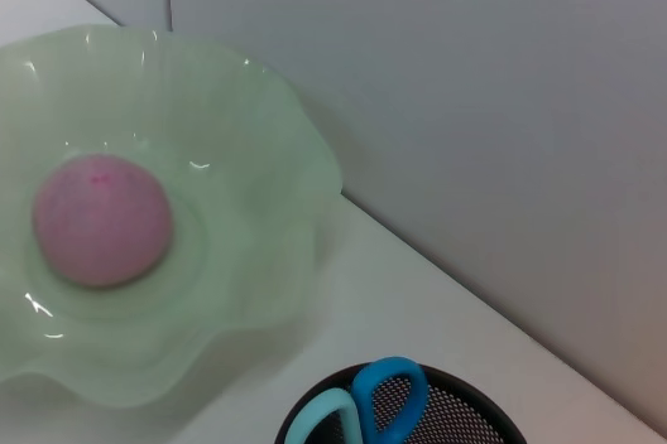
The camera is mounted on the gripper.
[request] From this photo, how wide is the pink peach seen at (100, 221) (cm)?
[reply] 6.3 centimeters.
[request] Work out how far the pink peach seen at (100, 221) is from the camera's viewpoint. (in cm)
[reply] 35.1 centimeters.
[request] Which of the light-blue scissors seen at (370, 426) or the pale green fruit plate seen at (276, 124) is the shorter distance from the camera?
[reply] The light-blue scissors.
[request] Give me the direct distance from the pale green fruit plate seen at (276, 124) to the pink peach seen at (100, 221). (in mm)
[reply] 105 millimeters.
